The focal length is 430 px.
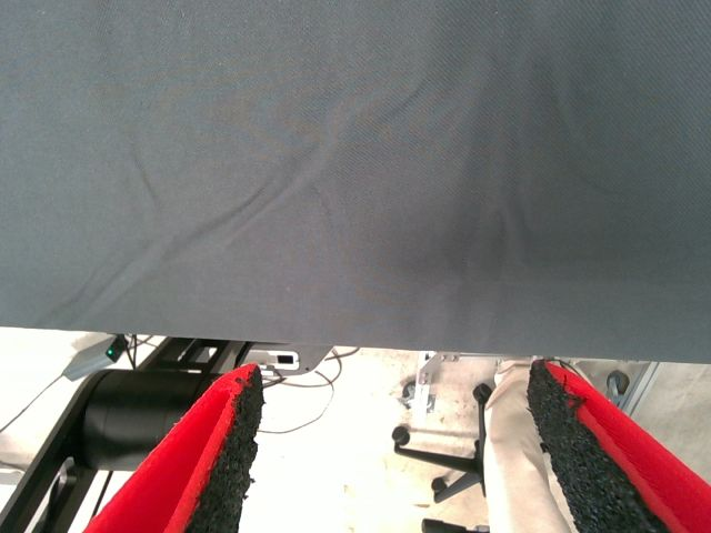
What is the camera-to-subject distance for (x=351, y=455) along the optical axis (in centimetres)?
189.4

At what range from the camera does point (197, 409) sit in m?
0.080

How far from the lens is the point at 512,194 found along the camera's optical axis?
0.184 meters

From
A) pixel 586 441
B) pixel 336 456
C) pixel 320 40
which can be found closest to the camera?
pixel 586 441

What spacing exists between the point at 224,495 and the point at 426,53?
0.152 metres

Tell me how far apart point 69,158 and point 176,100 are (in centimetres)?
5.8

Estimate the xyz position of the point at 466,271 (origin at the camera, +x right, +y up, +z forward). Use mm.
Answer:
(52, 2, 206)

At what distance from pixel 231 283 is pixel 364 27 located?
13.2 centimetres

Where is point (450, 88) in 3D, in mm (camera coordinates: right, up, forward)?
(35, 71, 162)

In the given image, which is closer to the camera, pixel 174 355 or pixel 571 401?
pixel 571 401

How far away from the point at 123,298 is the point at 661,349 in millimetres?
286

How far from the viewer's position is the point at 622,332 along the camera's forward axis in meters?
0.221

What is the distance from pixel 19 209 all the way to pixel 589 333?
287mm

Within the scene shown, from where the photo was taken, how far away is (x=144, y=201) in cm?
19.3

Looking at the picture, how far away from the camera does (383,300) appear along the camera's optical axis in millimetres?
218

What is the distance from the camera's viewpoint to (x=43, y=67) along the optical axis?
0.535 ft

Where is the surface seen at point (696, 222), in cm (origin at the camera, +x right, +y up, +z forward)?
(14.9, 2.3, 18.6)

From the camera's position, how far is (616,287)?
206 mm

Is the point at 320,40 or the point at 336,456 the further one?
the point at 336,456

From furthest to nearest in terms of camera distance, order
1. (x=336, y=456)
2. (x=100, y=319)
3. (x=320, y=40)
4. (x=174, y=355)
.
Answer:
(x=336, y=456), (x=174, y=355), (x=100, y=319), (x=320, y=40)

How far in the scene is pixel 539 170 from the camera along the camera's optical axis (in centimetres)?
17.8

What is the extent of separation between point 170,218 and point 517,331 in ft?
0.594
